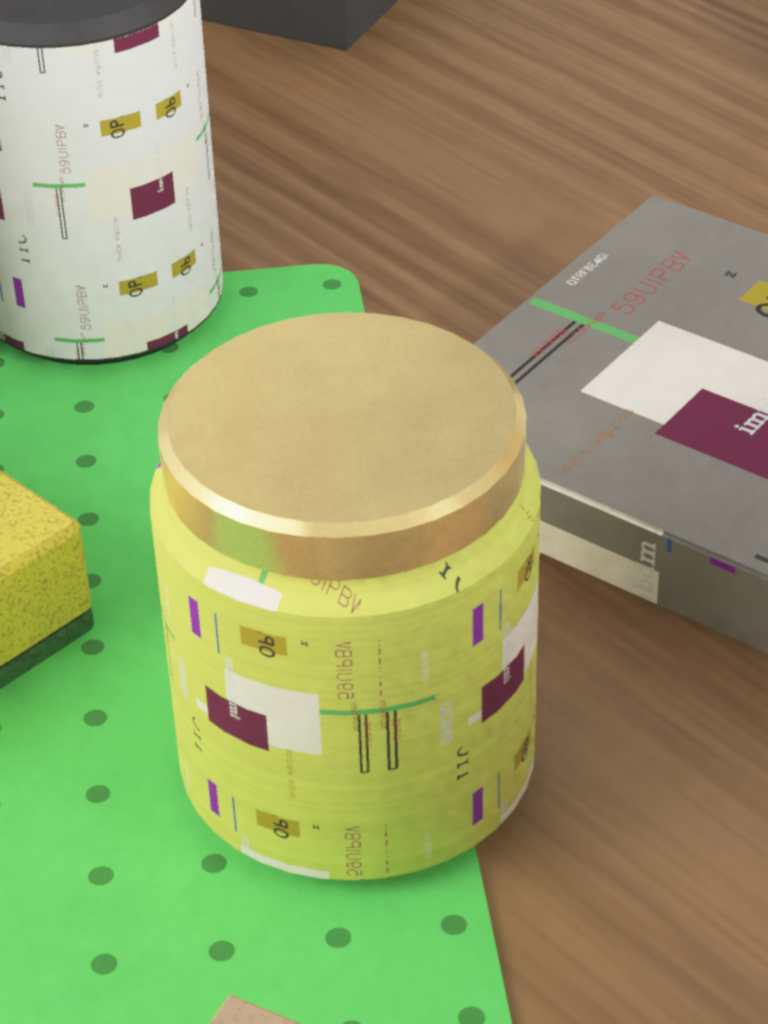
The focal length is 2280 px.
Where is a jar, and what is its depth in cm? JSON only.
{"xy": [349, 592], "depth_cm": 45.6}
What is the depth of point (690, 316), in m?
0.639
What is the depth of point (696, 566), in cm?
56.5
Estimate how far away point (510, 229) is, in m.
0.723
